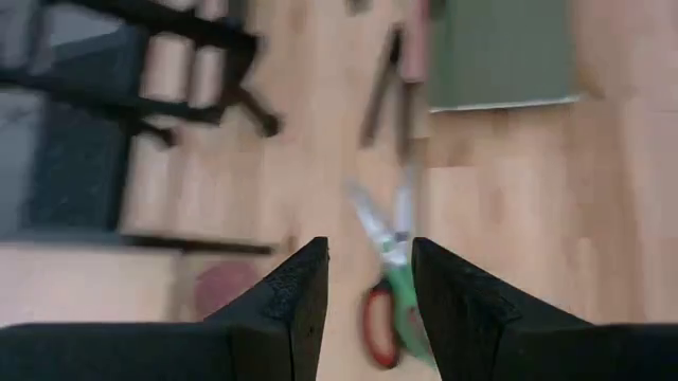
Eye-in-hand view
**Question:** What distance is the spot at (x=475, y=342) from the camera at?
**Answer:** Approximately 6.7 cm

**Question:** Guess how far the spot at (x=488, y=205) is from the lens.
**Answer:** Approximately 31.3 cm

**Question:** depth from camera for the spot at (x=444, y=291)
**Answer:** Approximately 8.1 cm

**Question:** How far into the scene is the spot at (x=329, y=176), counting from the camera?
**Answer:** Approximately 35.6 cm

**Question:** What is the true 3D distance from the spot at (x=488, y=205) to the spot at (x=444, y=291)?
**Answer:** Approximately 25.7 cm

